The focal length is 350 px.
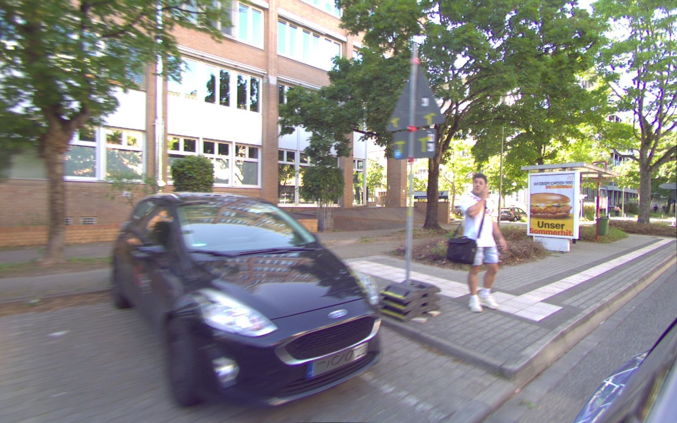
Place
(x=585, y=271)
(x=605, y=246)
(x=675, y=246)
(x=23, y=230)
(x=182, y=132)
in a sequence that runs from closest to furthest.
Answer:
(x=585, y=271)
(x=23, y=230)
(x=605, y=246)
(x=675, y=246)
(x=182, y=132)

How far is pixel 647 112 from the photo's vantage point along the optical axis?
19665 mm

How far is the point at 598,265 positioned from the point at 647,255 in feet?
10.2

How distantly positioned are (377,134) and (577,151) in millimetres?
22878

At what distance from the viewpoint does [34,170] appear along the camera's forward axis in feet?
41.7

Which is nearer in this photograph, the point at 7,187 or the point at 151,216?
the point at 151,216

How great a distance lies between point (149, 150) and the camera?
47.6 feet

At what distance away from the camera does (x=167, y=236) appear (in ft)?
12.4

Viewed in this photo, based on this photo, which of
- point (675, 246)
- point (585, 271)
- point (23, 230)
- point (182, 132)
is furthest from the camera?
point (182, 132)

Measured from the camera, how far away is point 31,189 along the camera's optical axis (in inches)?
489

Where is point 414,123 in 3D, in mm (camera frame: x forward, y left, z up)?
(4161, -956, 954)

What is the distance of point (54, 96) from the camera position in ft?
19.2

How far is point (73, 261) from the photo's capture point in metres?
6.41

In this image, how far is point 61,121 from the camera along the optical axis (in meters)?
6.48

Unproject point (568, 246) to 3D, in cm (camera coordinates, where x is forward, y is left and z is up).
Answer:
(1002, -671, -109)

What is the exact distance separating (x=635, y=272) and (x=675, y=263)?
386 cm

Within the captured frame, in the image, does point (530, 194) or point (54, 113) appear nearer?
point (54, 113)

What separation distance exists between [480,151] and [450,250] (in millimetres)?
19682

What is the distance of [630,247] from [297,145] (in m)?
15.1

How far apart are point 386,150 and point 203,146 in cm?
998

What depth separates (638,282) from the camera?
650cm

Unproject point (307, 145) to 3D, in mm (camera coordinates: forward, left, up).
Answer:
(13643, 1038, 2317)

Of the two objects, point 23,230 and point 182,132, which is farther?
point 182,132
